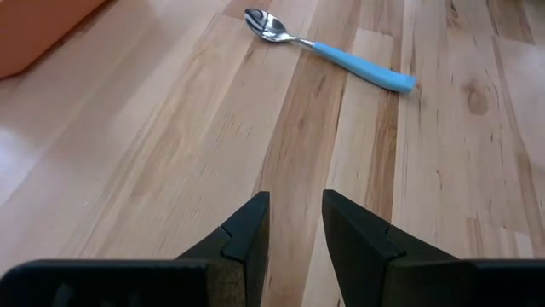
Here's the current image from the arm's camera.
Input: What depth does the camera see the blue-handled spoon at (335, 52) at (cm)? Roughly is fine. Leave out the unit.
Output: 23
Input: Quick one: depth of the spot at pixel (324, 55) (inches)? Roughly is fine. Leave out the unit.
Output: 9
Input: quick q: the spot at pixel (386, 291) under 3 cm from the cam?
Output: No
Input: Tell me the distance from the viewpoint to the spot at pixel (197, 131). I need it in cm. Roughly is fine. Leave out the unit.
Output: 19
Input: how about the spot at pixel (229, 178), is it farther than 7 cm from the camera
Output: Yes
